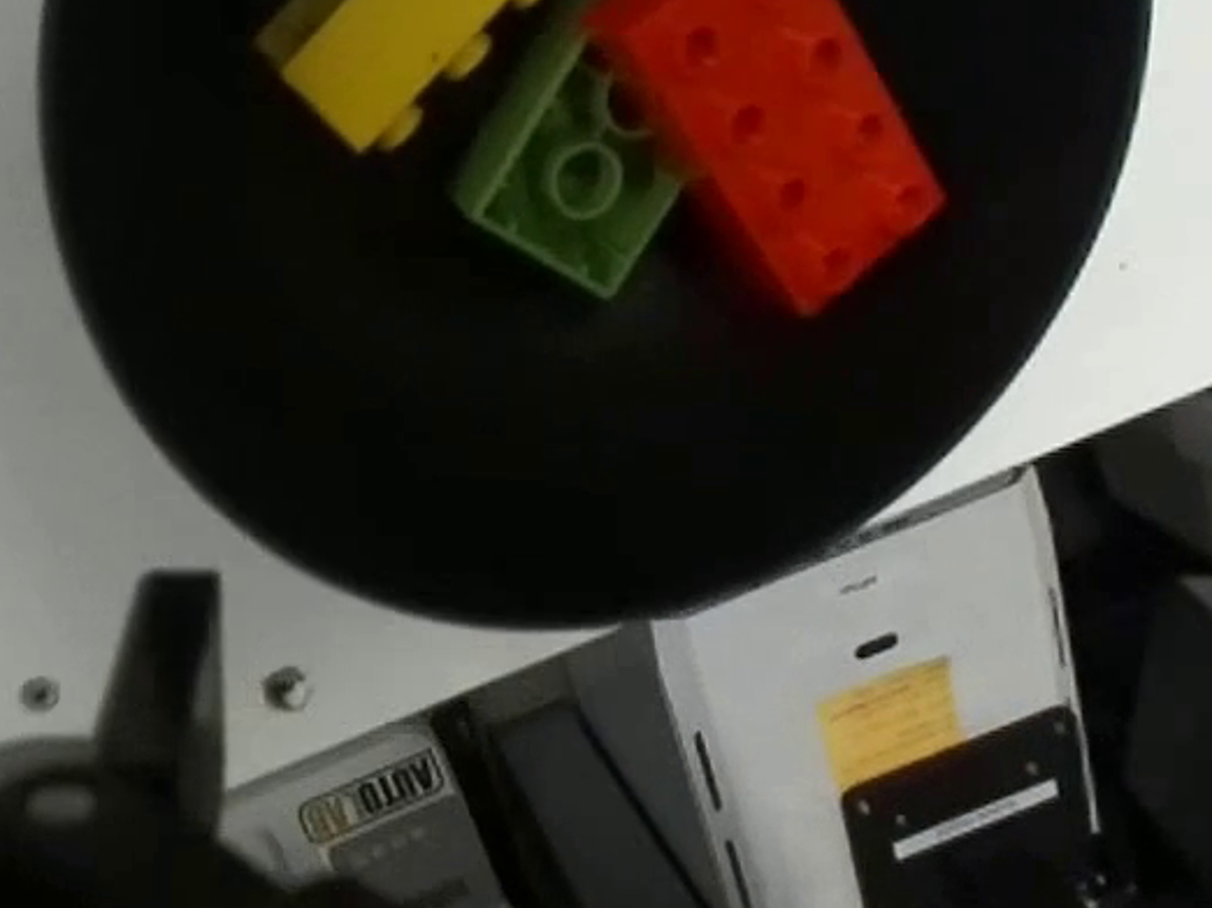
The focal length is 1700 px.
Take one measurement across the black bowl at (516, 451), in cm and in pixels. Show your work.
Actual size ≈ 17.1 cm
Opposite edges: (47, 162), (1120, 162)
Size in the image = 1120 − 47 = 1073 px
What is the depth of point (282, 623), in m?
0.347
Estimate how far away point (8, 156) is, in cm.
30.4
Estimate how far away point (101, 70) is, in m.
0.255
